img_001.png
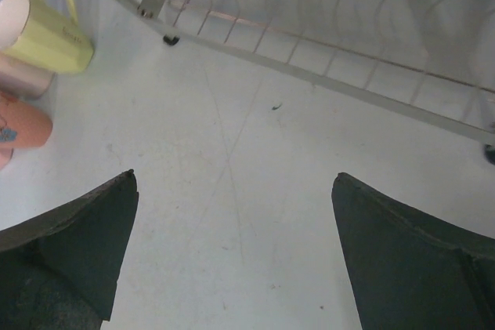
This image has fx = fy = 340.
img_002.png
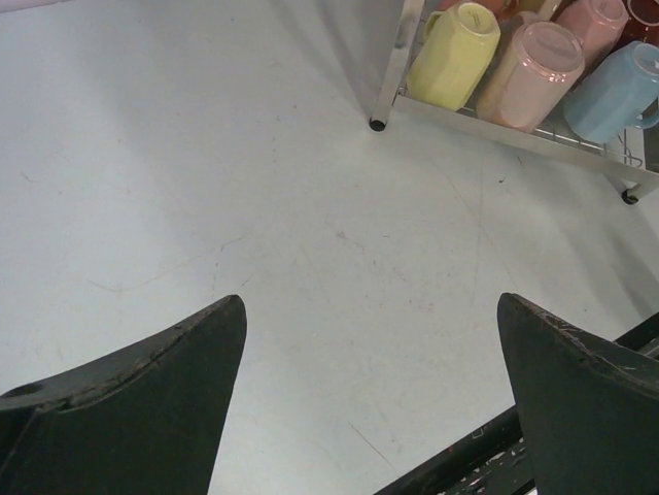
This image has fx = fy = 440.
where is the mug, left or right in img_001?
left
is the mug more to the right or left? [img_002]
right
